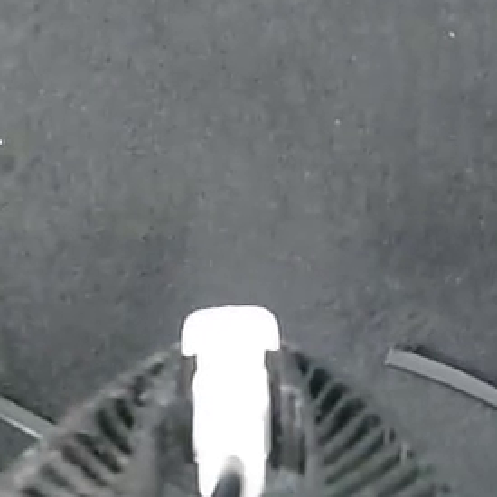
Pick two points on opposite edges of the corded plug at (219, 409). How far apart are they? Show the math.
Physical size ≈ 1.2 cm
Opposite edges: (192, 409), (271, 409)
Size in pixels = 271 − 192 = 79 px
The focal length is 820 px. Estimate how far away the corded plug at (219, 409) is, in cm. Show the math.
Depth = focal length × physical size / size in pixels = 820 × 1.2 / 79 = 12.5 cm
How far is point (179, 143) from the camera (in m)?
0.188
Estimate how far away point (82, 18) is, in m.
0.185
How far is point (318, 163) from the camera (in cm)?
19.1
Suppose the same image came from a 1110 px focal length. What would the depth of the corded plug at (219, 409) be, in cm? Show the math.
Depth = focal length × physical size / size in pixels = 1110 × 1.2 / 79 = 16.9 cm
